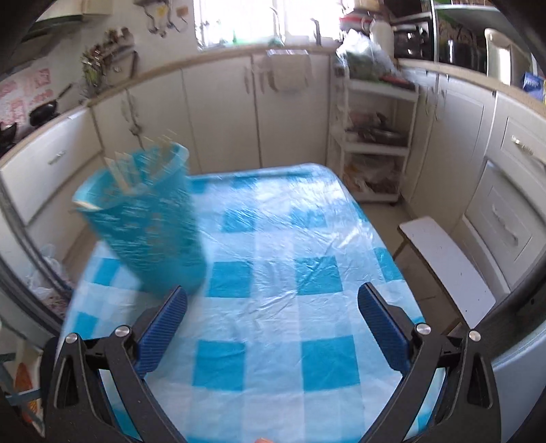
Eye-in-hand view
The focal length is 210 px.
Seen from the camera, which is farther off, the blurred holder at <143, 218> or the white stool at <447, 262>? I'd go with the white stool.
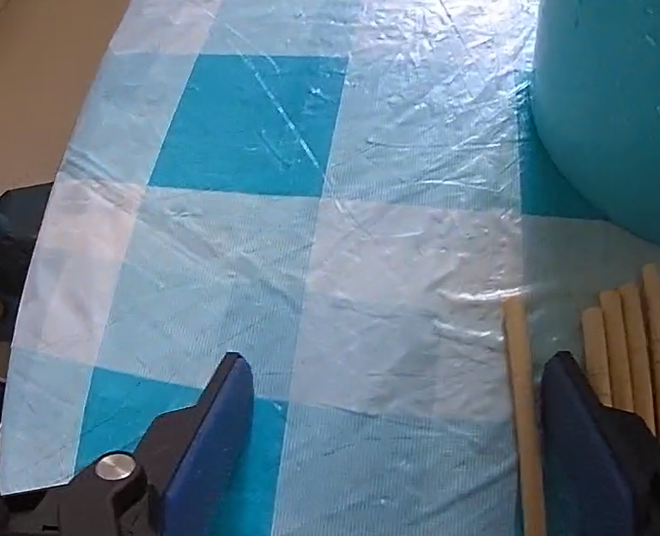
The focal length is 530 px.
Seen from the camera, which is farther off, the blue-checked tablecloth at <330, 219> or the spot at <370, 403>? I'd go with the blue-checked tablecloth at <330, 219>.
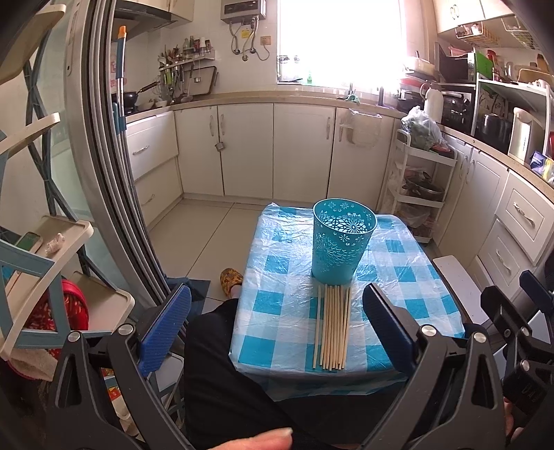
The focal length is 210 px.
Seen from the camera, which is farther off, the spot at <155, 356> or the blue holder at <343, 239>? I'd go with the blue holder at <343, 239>.
